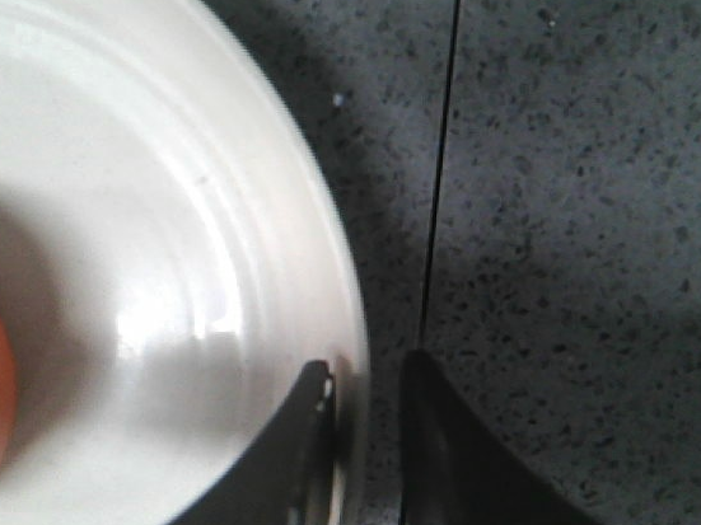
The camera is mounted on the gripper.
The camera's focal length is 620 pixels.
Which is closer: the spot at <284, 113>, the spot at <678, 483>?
the spot at <284, 113>

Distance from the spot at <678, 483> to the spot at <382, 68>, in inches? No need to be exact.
4 inches

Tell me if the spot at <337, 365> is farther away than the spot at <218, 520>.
yes

